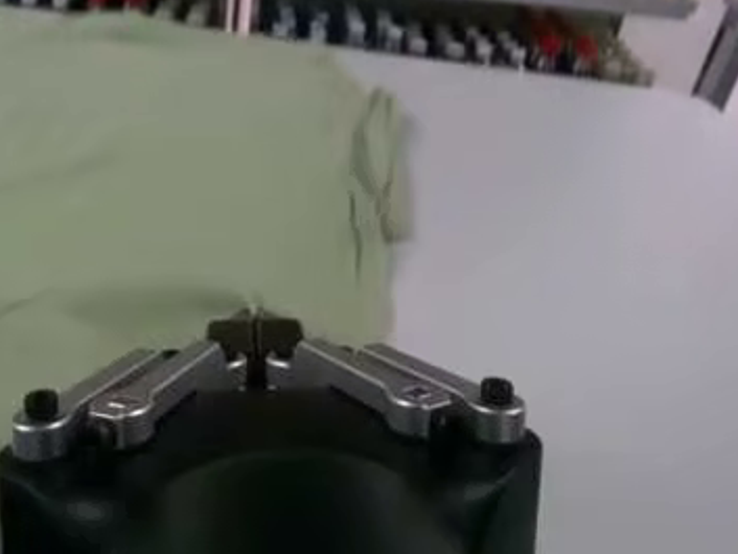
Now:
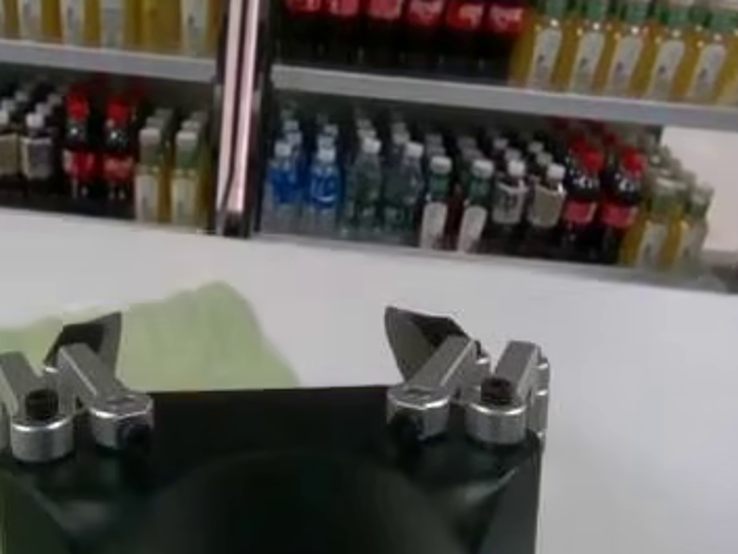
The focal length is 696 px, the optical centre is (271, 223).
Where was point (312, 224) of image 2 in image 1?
hidden
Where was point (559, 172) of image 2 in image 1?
[521, 54]
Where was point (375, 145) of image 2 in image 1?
[361, 27]
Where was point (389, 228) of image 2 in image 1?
hidden
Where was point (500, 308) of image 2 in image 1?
[435, 78]
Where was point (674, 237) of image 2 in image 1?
hidden
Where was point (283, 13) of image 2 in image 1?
out of view
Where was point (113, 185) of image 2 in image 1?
hidden
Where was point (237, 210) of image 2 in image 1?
hidden
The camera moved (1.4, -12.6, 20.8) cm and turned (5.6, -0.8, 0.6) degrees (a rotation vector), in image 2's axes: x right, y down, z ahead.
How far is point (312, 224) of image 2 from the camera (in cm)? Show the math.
Match in image 1: hidden, so can't triangulate
Depth ≈ 134.2 cm
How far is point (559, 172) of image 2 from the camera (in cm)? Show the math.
Match in image 1: (521, 54)
Lens distortion: small
Corrected for the turn = (521, 54) rotated by (-5.6, 0.8, -0.6) degrees = (526, 121)
Disparity in y = 121 − 172 = -51 px
Pixels from centre = 121 − 223 = -102 px
Depth = (focal length × move down − pixels from centre × move ahead) / disparity = (696 × (-12.6) − (-102) × 20.8) / (-51) = (-8769.6 − (-2121.6)) / (-51) = -6648 / (-51) = 130.4 cm
